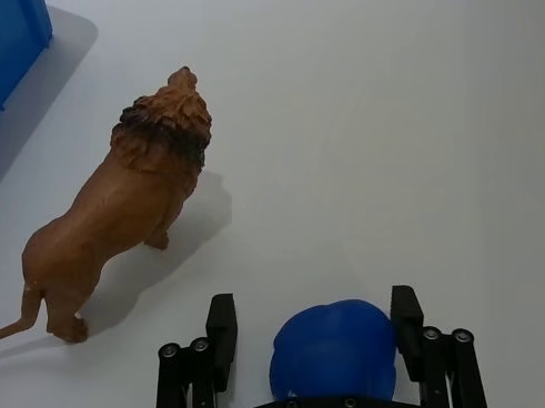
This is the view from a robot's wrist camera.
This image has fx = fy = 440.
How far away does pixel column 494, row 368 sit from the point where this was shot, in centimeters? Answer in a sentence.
The depth of pixel column 494, row 368 is 19.2 cm.

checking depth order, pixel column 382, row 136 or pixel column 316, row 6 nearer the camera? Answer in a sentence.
Looking at pixel column 382, row 136 and pixel column 316, row 6, the camera sits closer to pixel column 382, row 136.

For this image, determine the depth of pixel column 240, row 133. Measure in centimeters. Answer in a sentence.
Relative to the camera, pixel column 240, row 133 sits at a depth of 24.0 cm.

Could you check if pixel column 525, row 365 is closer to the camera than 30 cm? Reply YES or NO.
YES

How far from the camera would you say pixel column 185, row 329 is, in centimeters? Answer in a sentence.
The distance from the camera to pixel column 185, row 329 is 18.7 cm.

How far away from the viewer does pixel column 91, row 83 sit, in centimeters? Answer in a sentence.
In this image, the depth of pixel column 91, row 83 is roughly 24.3 cm.

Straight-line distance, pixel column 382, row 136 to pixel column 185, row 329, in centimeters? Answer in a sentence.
Going straight from pixel column 382, row 136 to pixel column 185, row 329 covers 15.1 cm.

